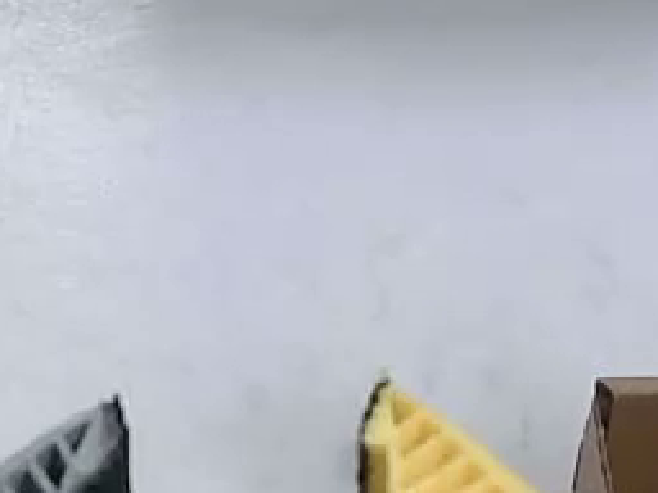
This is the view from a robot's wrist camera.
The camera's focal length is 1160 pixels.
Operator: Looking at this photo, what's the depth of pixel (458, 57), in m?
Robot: Close to 0.380 m.
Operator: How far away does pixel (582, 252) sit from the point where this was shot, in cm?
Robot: Estimated at 31.7 cm.
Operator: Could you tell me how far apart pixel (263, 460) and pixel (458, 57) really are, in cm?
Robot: That's roughly 16.6 cm.
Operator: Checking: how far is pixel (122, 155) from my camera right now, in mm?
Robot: That's 349 mm.
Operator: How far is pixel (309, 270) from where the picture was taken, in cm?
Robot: 31.1 cm from the camera.
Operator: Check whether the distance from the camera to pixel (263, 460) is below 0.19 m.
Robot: no
